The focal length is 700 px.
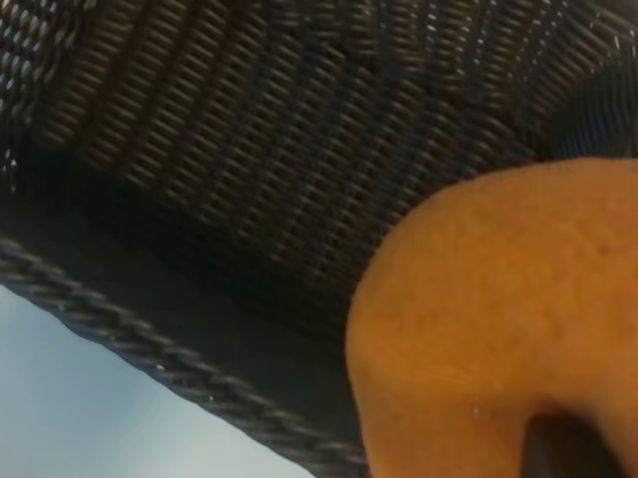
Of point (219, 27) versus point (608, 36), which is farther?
point (219, 27)

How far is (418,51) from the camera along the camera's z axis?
1.070 ft

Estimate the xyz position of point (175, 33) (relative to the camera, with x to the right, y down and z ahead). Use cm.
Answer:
(-7.4, -10.6, 36.3)

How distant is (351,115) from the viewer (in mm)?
344

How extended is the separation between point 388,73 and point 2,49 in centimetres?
18.2

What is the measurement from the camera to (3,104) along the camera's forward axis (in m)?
0.339

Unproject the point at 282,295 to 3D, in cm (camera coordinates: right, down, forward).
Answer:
(-1.7, 2.7, 33.0)

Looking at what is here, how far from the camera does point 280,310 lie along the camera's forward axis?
327mm

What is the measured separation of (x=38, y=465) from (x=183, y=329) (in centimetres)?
14.9

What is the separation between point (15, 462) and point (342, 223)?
0.668ft

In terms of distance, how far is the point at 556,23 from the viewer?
271mm

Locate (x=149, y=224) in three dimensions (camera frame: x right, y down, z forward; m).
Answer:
(-0.084, -0.007, 0.345)

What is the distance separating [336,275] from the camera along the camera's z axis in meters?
0.330

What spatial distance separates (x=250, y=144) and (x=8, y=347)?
166 millimetres

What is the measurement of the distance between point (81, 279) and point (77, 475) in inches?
5.35

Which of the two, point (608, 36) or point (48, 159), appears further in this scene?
point (48, 159)

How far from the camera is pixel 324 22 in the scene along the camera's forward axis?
0.339 m

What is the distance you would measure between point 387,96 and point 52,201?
6.80 inches

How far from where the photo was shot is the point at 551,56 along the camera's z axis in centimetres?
28.7

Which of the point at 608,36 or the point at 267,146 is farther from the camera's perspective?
the point at 267,146

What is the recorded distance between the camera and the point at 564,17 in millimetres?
265
